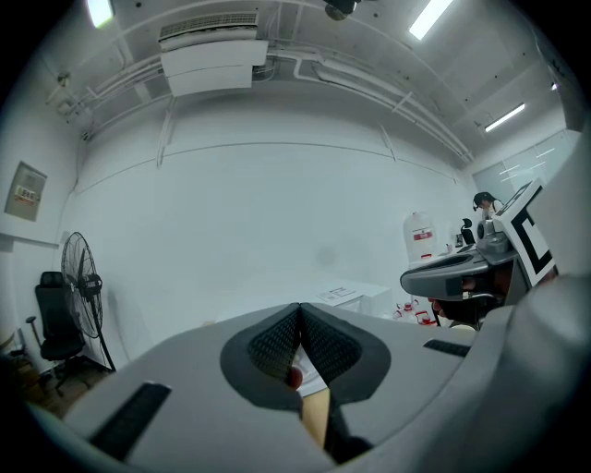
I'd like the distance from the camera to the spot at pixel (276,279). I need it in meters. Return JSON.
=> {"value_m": 0.911}
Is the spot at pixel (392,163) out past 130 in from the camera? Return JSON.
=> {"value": false}
